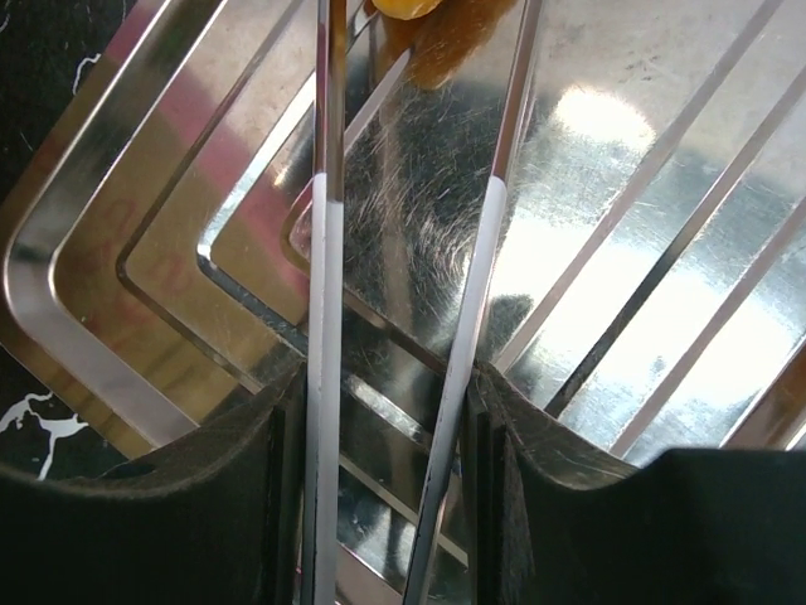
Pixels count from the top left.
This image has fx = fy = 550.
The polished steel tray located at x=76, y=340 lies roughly 0.121 m from the fingertips.
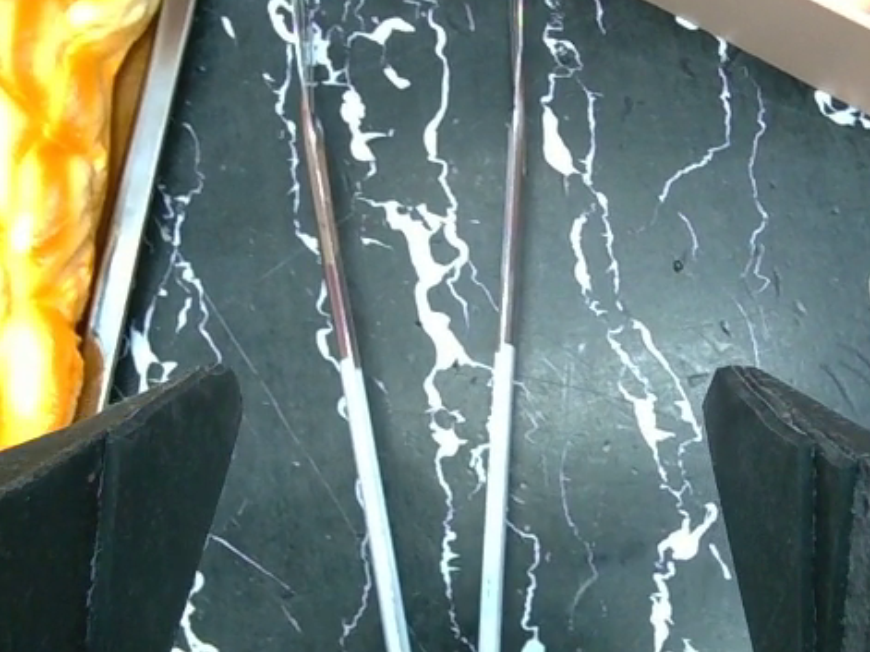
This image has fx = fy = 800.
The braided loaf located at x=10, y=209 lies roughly 0.192 m from the fingertips.
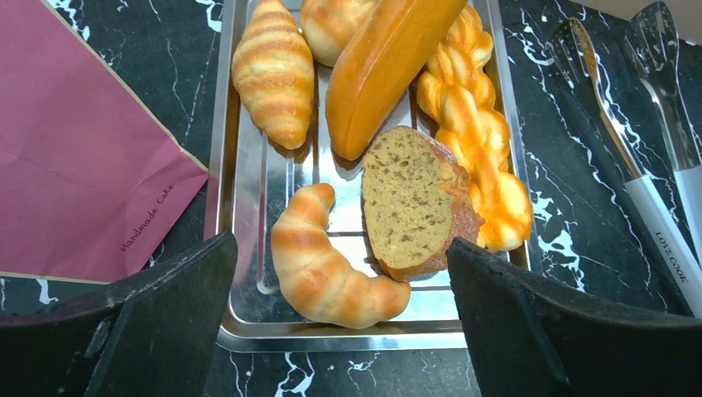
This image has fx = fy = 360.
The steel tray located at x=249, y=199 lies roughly 0.164 m from the fingertips.
